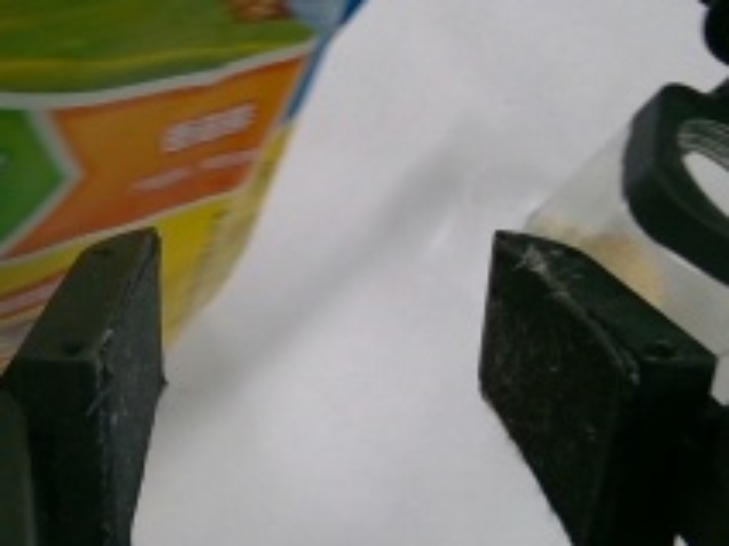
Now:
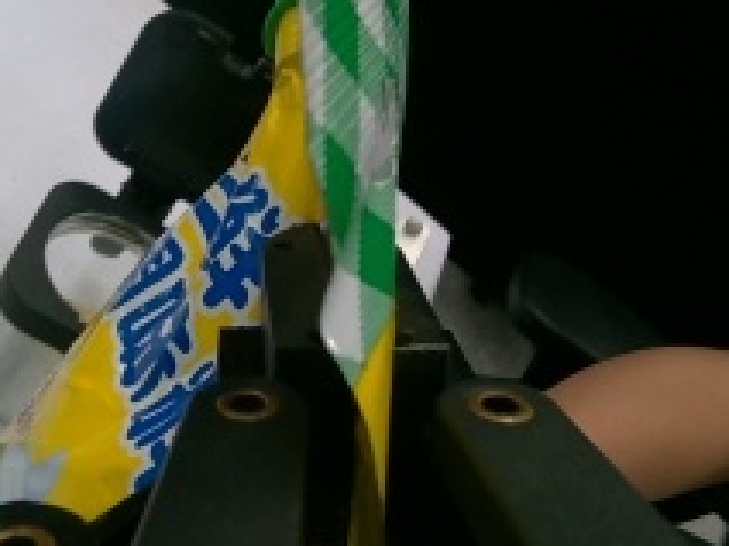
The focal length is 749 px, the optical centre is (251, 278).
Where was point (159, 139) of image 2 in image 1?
out of view
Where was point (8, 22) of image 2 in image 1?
out of view
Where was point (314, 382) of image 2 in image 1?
on the gripper
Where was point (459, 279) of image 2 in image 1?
out of view
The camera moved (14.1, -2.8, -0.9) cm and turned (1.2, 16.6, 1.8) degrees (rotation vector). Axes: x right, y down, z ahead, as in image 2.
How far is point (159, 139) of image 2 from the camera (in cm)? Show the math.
Match in image 1: out of view, so can't triangulate
Depth by eye ≈ 30.6 cm
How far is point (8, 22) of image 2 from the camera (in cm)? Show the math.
Match in image 1: out of view, so can't triangulate
Depth by eye ≈ 46.9 cm
